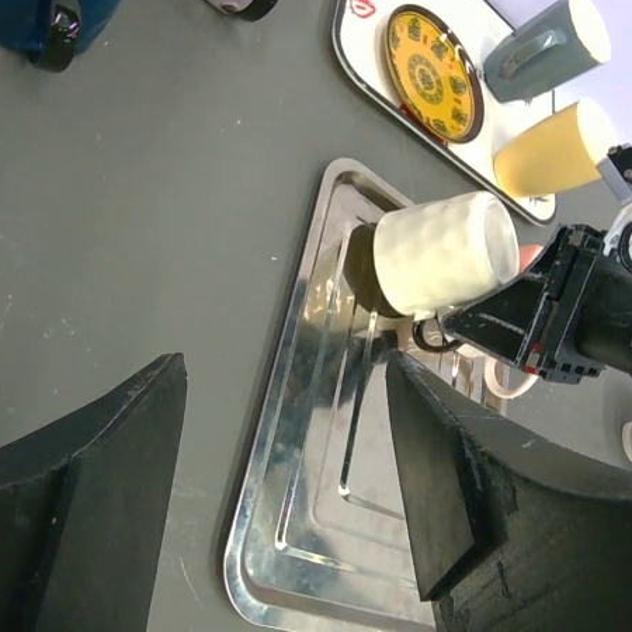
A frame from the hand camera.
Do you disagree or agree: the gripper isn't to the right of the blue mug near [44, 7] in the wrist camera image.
Disagree
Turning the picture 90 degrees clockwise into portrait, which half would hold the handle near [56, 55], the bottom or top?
Top
